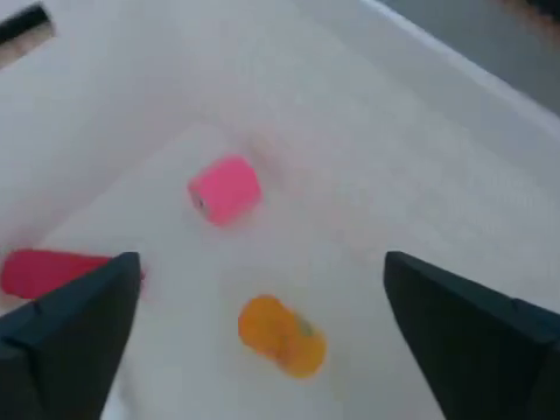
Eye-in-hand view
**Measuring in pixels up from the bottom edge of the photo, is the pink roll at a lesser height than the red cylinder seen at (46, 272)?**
No

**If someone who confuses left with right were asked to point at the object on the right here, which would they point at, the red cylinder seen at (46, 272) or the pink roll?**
The red cylinder

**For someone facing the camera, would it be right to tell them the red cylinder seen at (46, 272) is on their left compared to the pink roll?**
No

